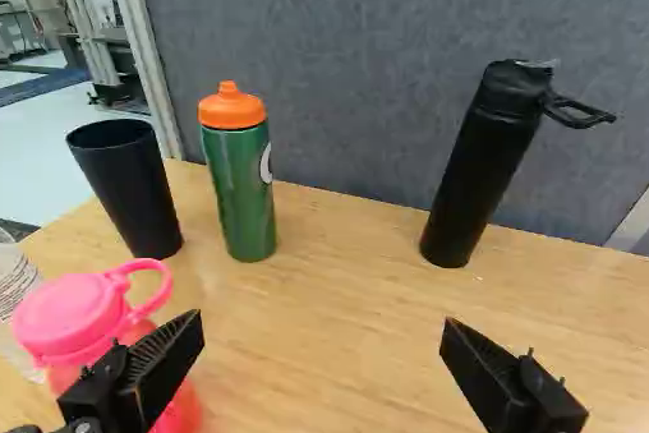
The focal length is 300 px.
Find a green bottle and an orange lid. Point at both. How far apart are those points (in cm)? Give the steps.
Green bottle: pixel (236, 146), depth ~ 32.4 cm
Orange lid: pixel (230, 109), depth ~ 30.9 cm
Offset in the image plane ~ 3.2 cm
Depth offset = 32.4 - 30.9 = 1.5 cm
Total distance = sqrt(offset in the image plane**2 + depth offset**2) = sqrt(3.2**2 + 1.5**2) = 3.5 cm
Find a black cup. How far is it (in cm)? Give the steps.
Location: (118, 153)
Edge pixels: (102, 202), (164, 171)
Size in the image = sqrt((164 - 102)**2 + (202 - 171)**2) = 69 px
Actual size ~ 7.9 cm
Depth = focal length * actual size / size in the image = 300 * 7.9 / 69 = 34.3 cm
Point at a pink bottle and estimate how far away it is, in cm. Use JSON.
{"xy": [69, 319], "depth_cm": 16.7}
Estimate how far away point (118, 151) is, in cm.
32.1
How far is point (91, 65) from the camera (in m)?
2.577
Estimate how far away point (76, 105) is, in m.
3.030
